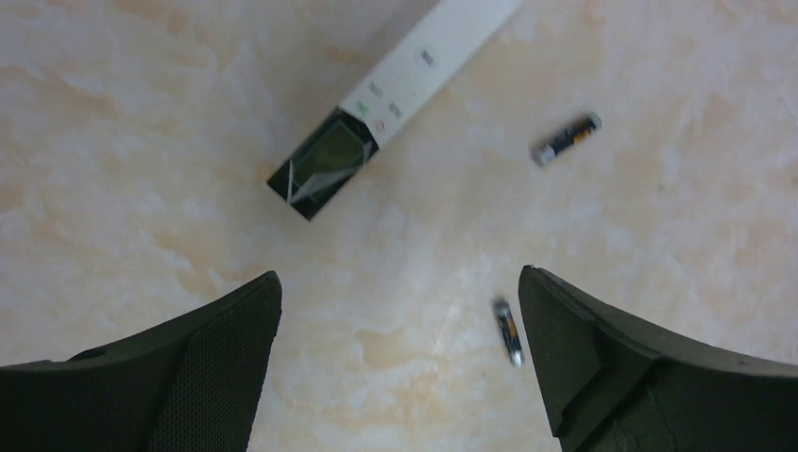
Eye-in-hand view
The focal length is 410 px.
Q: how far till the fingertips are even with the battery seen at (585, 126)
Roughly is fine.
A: 11 centimetres
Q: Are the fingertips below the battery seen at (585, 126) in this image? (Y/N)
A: Y
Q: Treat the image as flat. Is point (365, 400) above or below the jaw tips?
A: below
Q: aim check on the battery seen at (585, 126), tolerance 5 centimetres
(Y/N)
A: N
